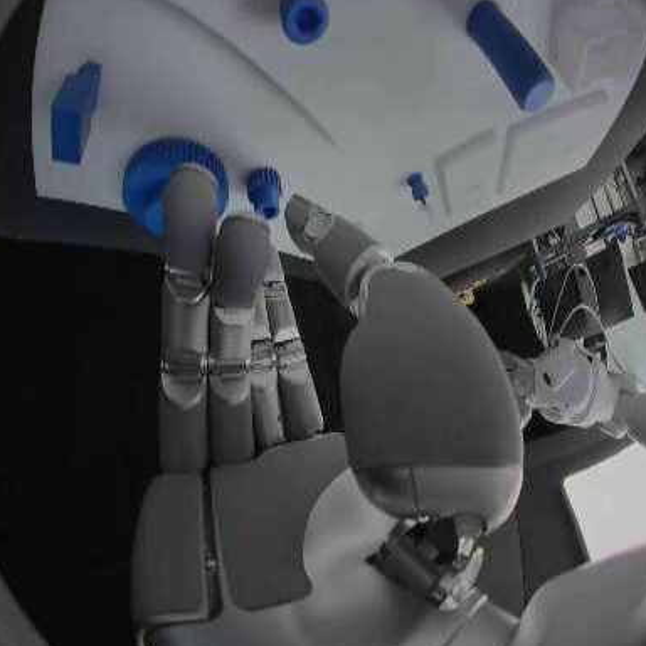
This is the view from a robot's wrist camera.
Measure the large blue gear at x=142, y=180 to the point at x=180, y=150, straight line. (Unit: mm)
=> 24
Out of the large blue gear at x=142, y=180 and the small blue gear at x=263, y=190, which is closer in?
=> large blue gear
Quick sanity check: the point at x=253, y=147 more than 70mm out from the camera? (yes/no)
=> Yes
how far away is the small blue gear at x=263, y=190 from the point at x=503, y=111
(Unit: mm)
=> 166
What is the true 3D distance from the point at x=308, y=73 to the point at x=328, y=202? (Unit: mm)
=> 102
